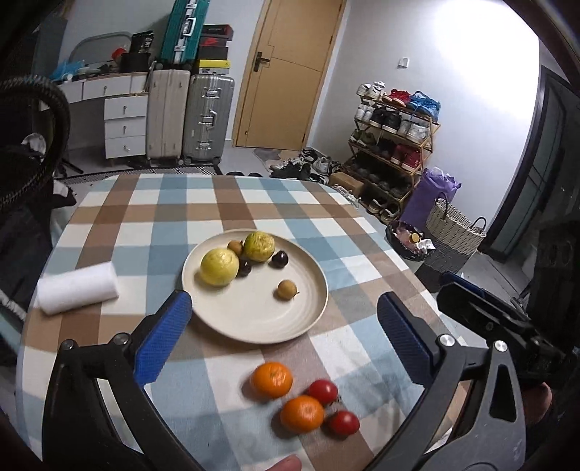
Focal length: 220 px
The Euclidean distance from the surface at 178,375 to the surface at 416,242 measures 89.2 cm.
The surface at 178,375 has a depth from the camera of 17.8 cm.
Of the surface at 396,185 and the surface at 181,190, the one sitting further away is the surface at 396,185.
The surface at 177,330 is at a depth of 9.3 cm.
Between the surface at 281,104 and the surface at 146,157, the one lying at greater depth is the surface at 281,104.
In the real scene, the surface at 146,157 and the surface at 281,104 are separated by 150.4 cm, point to point.
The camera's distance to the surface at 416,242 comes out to 78.6 cm.
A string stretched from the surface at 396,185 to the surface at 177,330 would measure 172.9 cm.
